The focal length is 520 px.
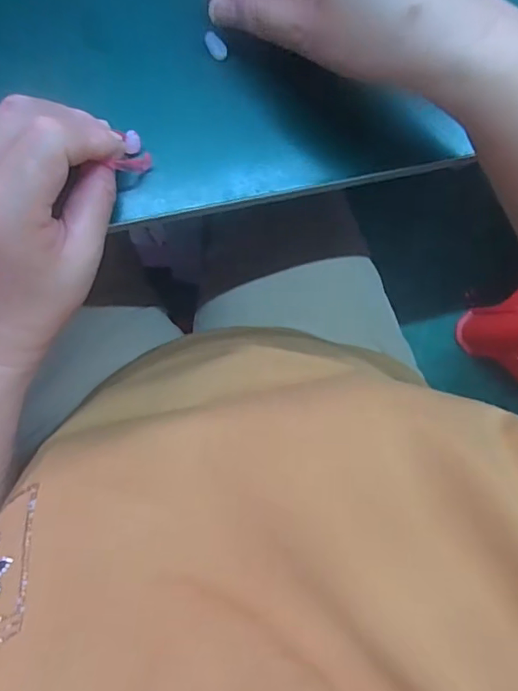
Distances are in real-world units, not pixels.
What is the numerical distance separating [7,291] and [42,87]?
0.13 meters

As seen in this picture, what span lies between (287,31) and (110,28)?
0.369 feet

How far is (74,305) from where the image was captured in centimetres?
28.6

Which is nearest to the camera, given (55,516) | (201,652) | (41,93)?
(201,652)

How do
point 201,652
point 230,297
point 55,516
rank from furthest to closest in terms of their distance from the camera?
point 230,297 → point 55,516 → point 201,652

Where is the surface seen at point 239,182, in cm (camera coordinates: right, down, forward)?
(-1.2, -10.0, 31.7)

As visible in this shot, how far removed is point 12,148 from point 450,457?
22.9cm

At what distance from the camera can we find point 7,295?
0.821 ft

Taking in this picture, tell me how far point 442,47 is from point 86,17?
20.4cm

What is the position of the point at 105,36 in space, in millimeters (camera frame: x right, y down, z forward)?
(-90, -182, 304)

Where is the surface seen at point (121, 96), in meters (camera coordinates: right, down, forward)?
(-0.082, -0.148, 0.307)

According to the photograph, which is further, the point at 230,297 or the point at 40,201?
the point at 230,297

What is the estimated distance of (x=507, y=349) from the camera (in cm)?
108.9

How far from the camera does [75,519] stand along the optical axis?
225 millimetres

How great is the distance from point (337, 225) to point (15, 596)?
445 mm

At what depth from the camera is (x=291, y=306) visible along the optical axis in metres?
0.49

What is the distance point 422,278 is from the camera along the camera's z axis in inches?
46.88

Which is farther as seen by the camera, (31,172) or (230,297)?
(230,297)

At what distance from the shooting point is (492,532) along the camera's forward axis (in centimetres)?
17.4

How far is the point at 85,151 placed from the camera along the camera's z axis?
9.65 inches

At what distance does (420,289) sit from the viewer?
1.20 meters

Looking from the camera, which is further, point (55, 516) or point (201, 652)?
point (55, 516)
